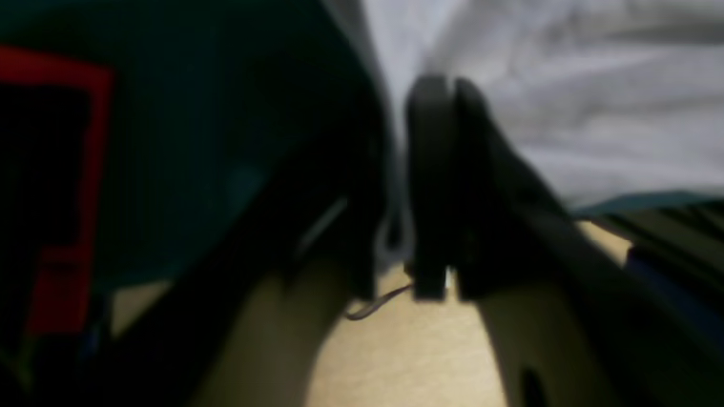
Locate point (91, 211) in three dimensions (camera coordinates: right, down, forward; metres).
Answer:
(-0.048, 0.001, 0.100)

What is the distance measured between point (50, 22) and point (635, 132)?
5.52 inches

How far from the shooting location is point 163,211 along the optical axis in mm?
114

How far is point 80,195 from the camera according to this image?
0.320 feet

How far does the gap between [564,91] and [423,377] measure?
102.8 cm

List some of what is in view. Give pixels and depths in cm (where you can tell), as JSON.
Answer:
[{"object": "red clamp", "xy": [61, 299], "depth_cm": 10.4}, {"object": "T-shirt", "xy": [705, 5]}]

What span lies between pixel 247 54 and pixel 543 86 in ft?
0.24

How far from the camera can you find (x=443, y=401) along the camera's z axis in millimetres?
1109

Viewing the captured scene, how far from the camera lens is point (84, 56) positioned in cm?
9.9

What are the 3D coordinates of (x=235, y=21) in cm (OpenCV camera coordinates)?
(-2.5, -3.6, 10.2)

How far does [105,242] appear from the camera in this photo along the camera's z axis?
0.11 meters

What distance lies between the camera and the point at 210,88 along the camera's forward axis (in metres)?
0.11

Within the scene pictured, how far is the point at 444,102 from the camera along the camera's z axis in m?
0.10

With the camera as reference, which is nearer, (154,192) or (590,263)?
(590,263)

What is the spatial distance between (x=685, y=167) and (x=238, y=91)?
0.419 feet

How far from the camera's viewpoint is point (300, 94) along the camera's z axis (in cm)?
11.2
